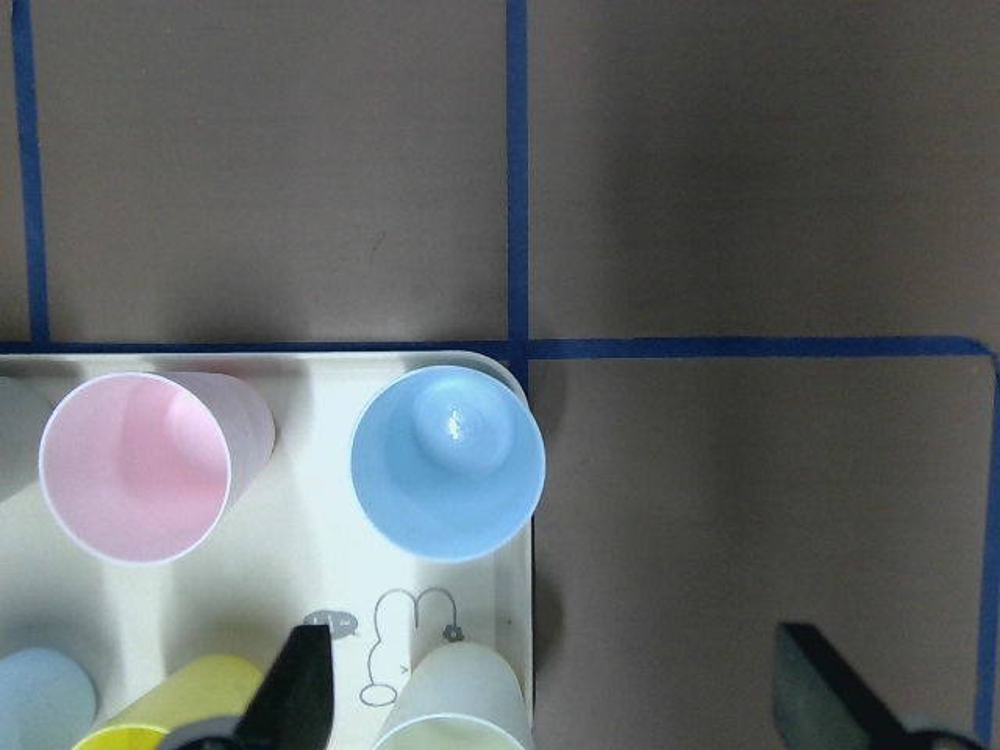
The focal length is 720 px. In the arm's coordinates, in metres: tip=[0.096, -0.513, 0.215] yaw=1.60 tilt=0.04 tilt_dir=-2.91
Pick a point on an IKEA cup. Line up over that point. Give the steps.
IKEA cup: pixel (147, 453)
Spot straight below the gripper: (540, 499)
Offset right in the image ~ -0.178 m
Offset up in the image ~ 0.013 m
Image right, in the arm's axes = (cos(yaw), sin(yaw)) = (cos(1.60), sin(1.60)) = (-0.029, 1.000)
Image up, in the arm's axes = (-sin(yaw), cos(yaw)) = (-1.000, -0.029)
Move = offset right * image right + offset up * image up = -0.178 * (-0.029, 1.000) + 0.013 * (-1.000, -0.029) = (-0.008, -0.178) m
Goal = tip + move = (0.096, -0.513) + (-0.008, -0.178) = (0.088, -0.691) m
Length of the move = sqrt((-0.008)**2 + (-0.178)**2) = 0.178 m
Already lined up (within 0.02 m)? 0.178 >= 0.02, so no
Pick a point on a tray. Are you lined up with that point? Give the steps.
Tray: pixel (297, 553)
Spot straight below the gripper: (540, 499)
Offset right in the image ~ -0.122 m
Offset up in the image ~ -0.046 m
Image right, in the arm's axes = (cos(yaw), sin(yaw)) = (cos(1.60), sin(1.60)) = (-0.029, 1.000)
Image up, in the arm's axes = (-sin(yaw), cos(yaw)) = (-1.000, -0.029)
Move = offset right * image right + offset up * image up = -0.122 * (-0.029, 1.000) + (-0.046) * (-1.000, -0.029) = (0.050, -0.121) m
Goal = tip + move = (0.096, -0.513) + (0.050, -0.121) = (0.146, -0.634) m
Length of the move = sqrt(0.050**2 + (-0.121)**2) = 0.131 m
Lined up (within 0.02 m)? 0.131 >= 0.02, so no
